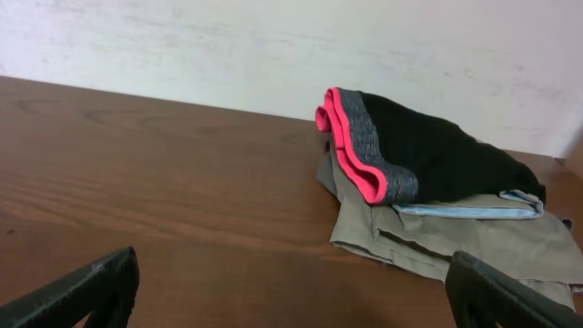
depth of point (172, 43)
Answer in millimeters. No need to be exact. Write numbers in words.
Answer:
Five hundred sixty millimetres
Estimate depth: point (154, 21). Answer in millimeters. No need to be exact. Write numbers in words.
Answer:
Five hundred forty-two millimetres
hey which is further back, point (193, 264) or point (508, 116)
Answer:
Point (508, 116)
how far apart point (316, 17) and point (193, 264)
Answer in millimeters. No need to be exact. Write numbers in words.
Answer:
Four hundred thirty-four millimetres
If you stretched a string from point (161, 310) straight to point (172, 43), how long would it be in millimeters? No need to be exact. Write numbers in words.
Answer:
Four hundred sixty-seven millimetres
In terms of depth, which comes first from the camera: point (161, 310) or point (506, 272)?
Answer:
Point (161, 310)
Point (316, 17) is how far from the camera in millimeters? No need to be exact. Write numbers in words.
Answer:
Five hundred twenty-seven millimetres
